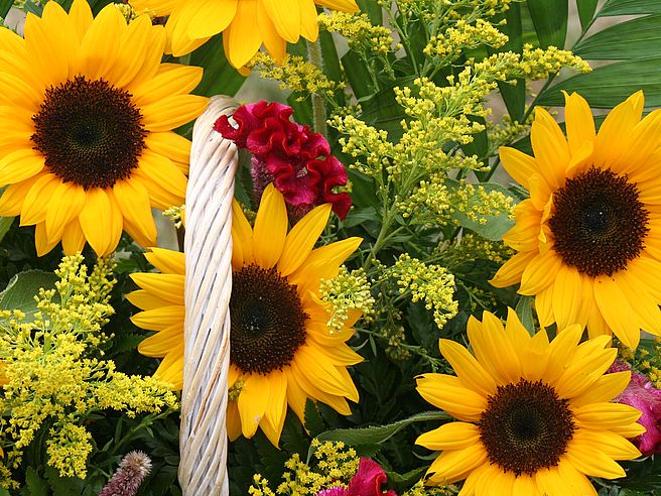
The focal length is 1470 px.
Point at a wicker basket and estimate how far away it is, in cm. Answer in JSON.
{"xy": [208, 342], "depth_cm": 78.3}
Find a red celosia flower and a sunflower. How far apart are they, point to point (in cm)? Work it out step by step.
Red celosia flower: at (287, 157), depth ≈ 81.7 cm
Sunflower: at (261, 318), depth ≈ 83.0 cm
Gap across the image ≈ 9.0 cm
Depth gap = 83.0 - 81.7 = 1.3 cm
Total distance = √(gap across the image² + depth gap²) = √(9.0² + 1.3²) = 9.1 cm
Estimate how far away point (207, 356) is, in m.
0.783
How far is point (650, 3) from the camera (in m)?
0.960
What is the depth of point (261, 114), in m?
0.820
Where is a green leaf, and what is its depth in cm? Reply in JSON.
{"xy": [377, 431], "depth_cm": 82.6}
